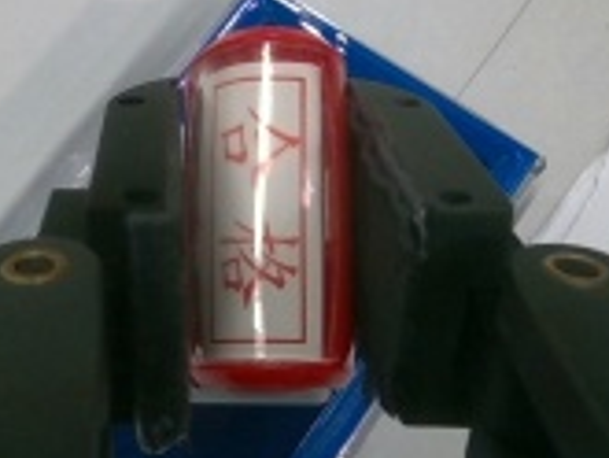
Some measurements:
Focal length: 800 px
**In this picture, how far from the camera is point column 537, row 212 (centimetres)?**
21.1 cm

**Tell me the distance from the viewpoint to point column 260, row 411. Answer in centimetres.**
17.7 cm

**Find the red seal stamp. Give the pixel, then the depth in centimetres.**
column 267, row 216, 10.2 cm

